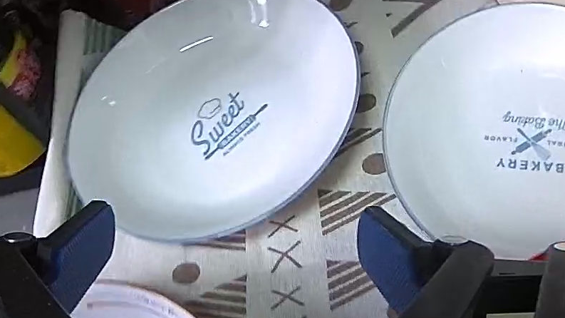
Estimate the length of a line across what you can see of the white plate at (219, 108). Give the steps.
Actual span ≈ 19.5 cm
Edge pixels: (89, 201), (341, 24)
Span in the image = √((341 − 89)² + (201 − 24)²) = 308 px
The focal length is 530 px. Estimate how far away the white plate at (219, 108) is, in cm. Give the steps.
Depth = focal length × actual span ÷ span in the image = 530 × 19.5 ÷ 308 = 33.6 cm
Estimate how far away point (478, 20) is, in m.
0.299
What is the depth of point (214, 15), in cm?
39.2
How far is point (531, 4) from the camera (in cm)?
28.6
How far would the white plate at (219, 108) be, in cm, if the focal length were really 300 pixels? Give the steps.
Depth = focal length × actual span ÷ span in the image = 300 × 19.5 ÷ 308 = 19.0 cm
